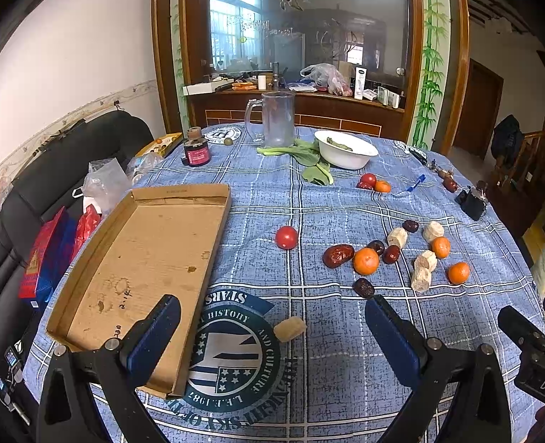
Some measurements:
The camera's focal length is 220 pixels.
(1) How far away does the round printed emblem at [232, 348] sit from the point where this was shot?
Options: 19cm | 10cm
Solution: 19cm
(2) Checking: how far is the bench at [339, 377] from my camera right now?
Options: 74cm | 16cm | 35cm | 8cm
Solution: 16cm
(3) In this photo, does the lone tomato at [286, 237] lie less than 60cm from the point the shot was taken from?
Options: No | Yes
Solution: Yes
